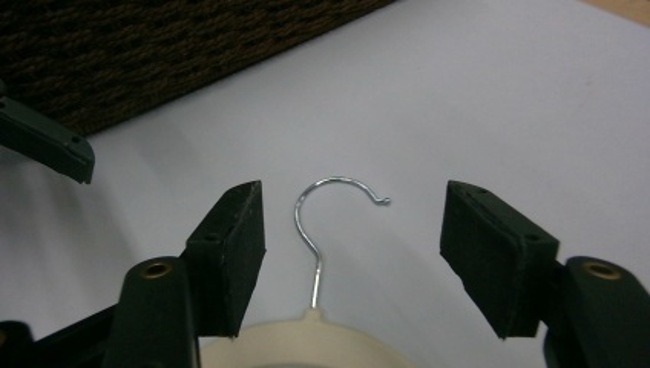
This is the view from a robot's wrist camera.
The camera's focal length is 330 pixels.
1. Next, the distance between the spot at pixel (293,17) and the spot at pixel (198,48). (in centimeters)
7.4
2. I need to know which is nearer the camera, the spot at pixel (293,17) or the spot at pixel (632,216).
spot at pixel (632,216)
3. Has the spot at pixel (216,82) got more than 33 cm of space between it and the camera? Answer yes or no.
no
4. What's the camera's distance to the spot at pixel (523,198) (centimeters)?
18.6
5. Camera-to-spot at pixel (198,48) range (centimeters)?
21.8
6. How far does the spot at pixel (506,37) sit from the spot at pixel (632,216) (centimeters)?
16.6
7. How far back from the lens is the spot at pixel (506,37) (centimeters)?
26.9
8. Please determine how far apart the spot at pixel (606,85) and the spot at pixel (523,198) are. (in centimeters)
12.7
